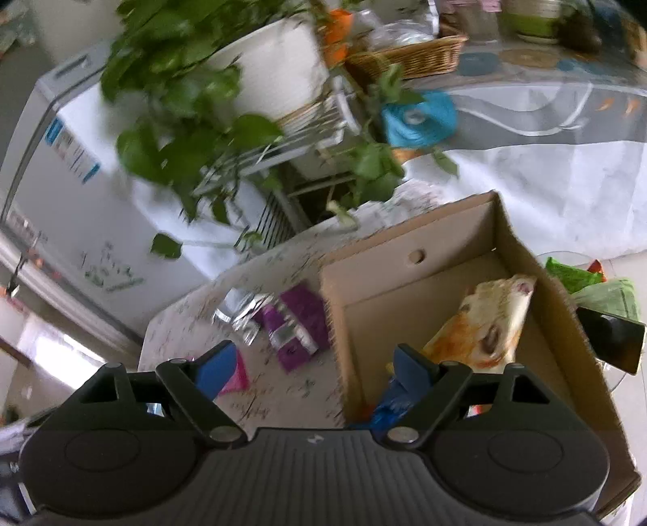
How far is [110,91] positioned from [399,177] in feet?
1.46

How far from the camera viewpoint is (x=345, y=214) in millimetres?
395

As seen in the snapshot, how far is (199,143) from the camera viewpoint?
11.52 inches

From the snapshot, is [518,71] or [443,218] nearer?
[443,218]

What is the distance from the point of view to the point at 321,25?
315mm

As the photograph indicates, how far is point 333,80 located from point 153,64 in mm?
228

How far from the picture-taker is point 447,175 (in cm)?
42.6

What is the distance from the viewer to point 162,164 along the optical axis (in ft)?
0.92

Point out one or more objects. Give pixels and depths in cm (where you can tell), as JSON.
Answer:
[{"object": "glass side table", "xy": [566, 259]}, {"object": "blue wrapper", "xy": [388, 409], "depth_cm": 18.3}, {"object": "cream-and-orange snack bag", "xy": [485, 324], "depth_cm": 19.3}]

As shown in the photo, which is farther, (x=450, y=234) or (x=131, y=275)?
(x=131, y=275)

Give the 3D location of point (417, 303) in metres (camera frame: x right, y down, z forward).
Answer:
(0.107, 0.028, 0.300)

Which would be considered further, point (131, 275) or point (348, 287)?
point (131, 275)

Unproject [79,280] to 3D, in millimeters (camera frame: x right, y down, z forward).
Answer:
(-614, 10, 604)

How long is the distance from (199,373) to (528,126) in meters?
0.48

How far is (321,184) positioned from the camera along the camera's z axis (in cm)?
64.8

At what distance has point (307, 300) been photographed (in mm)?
350

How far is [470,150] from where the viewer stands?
0.37m

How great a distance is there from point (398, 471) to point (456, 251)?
285 millimetres
